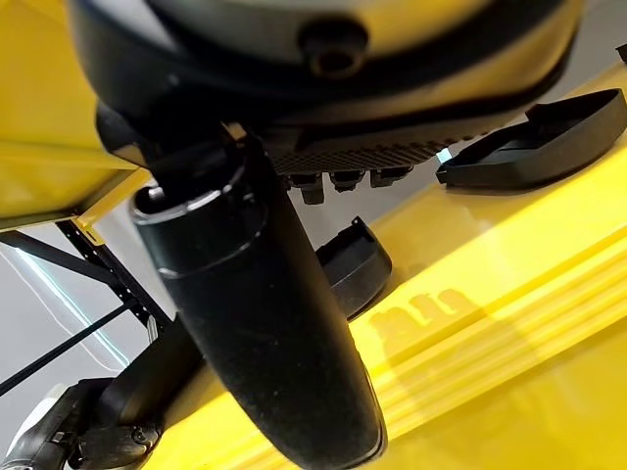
The range from the camera to the spot at (x=327, y=404) is 72 mm.
Relative to the camera, the spot at (x=318, y=70) sits at a depth of 46 mm.
The distance from the camera to the spot at (x=253, y=85) comes out to 47 mm.
As the crow flies, the spot at (x=326, y=408) to the spot at (x=147, y=387) is 405 mm.
The spot at (x=326, y=408) has a depth from the camera of 72 mm.
The spot at (x=147, y=387) is at a depth of 381 mm.
The z-distance from the camera to the spot at (x=342, y=296) is 302 mm.
